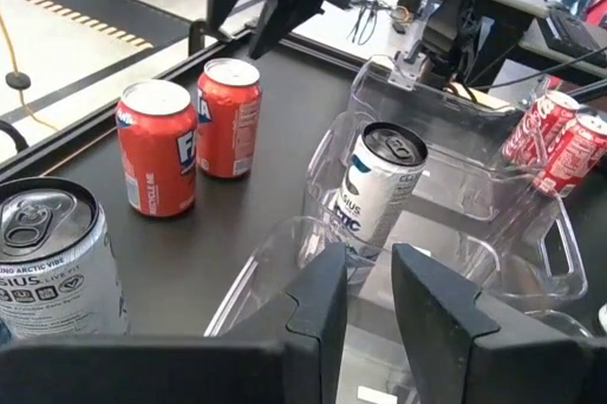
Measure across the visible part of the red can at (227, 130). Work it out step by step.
True size ≈ 13.0 cm
Edges: (225, 177), (231, 59)
Size in the image = √((231 − 225)² + (177 − 59)²) = 118 px
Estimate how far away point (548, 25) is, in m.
1.15
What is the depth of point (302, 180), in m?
0.49
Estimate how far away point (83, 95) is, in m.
2.00
